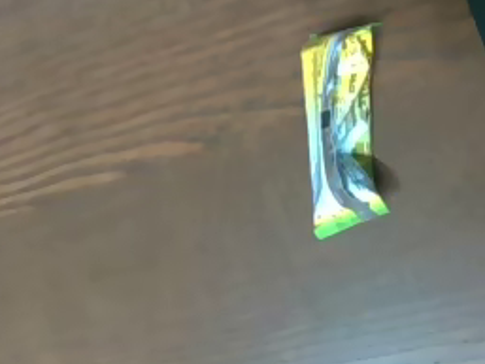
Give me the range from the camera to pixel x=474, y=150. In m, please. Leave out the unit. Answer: 0.348
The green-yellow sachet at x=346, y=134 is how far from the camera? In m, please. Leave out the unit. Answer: 0.352
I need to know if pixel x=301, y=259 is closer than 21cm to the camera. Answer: no
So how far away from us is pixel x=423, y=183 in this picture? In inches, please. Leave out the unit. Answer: 14.1
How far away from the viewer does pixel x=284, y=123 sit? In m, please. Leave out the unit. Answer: 0.391
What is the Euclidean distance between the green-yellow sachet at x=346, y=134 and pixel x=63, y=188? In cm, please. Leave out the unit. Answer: 20.9
